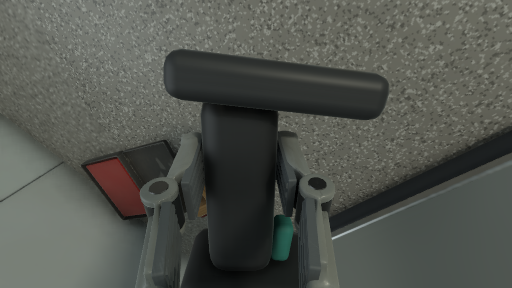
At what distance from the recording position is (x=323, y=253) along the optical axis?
0.076 metres

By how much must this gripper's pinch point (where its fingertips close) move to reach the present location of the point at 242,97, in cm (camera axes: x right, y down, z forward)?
(0.3, -2.9, -4.1)

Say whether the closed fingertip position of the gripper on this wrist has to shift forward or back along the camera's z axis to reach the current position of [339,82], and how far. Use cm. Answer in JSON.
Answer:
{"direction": "back", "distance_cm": 4.2}

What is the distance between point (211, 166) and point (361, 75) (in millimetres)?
79

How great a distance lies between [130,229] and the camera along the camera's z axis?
1.272 feet

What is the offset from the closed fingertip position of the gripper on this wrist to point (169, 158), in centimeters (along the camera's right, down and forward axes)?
(-10.6, 0.9, 18.5)

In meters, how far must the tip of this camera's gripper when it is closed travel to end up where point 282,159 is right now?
0.027

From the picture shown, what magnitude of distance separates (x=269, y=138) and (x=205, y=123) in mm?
32

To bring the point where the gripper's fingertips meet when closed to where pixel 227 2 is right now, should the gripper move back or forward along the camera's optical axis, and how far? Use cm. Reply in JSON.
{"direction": "forward", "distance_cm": 8.4}

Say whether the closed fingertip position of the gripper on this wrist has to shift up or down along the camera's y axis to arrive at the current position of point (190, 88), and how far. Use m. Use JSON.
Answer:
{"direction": "up", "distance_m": 0.032}

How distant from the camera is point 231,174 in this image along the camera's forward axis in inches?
4.81

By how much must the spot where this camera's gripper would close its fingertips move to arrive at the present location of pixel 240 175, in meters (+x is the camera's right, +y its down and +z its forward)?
(0.001, 0.005, -0.013)

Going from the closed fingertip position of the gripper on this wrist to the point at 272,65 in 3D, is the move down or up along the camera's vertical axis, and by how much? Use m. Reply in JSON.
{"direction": "up", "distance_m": 0.040}

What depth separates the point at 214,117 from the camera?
0.371 feet

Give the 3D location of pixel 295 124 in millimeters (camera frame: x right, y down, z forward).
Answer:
(43, -21, 265)

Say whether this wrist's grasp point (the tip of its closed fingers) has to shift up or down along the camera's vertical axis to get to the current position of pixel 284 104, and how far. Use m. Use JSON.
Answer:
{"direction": "up", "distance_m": 0.026}

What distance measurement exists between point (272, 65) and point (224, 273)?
121 millimetres

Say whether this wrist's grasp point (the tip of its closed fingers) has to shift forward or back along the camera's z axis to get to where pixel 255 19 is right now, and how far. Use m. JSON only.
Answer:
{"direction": "forward", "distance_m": 0.086}

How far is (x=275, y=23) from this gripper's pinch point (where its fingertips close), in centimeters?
14.9

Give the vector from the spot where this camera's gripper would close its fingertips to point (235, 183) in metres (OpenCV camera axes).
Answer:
(-0.002, 0.010, -0.012)
